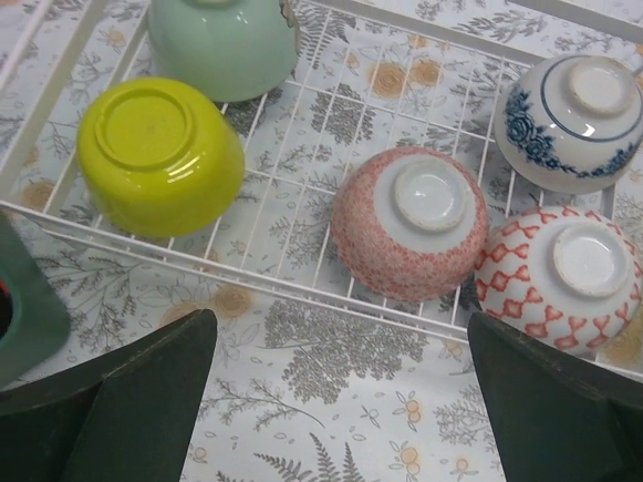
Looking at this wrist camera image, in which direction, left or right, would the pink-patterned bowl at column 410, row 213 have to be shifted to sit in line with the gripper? left
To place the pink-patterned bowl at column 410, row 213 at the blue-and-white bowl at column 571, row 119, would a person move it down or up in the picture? up
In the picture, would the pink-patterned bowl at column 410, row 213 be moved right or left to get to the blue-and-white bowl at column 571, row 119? right
